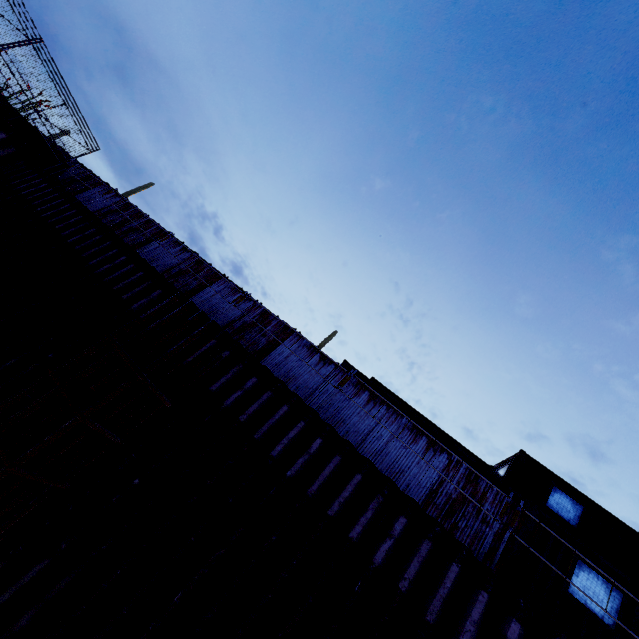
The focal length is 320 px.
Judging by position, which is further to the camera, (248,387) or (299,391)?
(299,391)

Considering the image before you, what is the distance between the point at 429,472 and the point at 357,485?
11.0ft

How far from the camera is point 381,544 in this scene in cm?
540

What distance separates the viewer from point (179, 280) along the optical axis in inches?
493

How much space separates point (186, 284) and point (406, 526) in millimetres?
10767

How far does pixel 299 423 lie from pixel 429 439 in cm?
430

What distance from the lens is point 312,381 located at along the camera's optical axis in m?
9.90

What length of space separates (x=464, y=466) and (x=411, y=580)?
13.4ft

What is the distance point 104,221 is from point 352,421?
1435cm

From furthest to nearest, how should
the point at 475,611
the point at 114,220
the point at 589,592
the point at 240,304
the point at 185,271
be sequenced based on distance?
1. the point at 114,220
2. the point at 185,271
3. the point at 240,304
4. the point at 589,592
5. the point at 475,611

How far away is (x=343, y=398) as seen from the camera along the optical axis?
31.4ft

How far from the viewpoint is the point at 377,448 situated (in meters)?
8.70

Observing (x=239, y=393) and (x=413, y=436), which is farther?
(x=413, y=436)

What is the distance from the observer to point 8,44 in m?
11.4

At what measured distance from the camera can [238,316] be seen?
37.6 feet

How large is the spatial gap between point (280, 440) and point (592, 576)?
7.64 meters

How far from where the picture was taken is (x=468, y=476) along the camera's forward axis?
27.2 ft

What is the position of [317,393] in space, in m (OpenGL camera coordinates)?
(-0.08, -2.25, -9.66)

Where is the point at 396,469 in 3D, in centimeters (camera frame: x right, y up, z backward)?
(203, -395, -840)

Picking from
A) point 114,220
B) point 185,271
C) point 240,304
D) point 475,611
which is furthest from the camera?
point 114,220

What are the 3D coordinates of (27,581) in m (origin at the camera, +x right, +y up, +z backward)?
(-4.65, -4.17, -5.08)

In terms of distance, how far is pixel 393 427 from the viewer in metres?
9.06

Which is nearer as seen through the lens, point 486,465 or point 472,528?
point 472,528
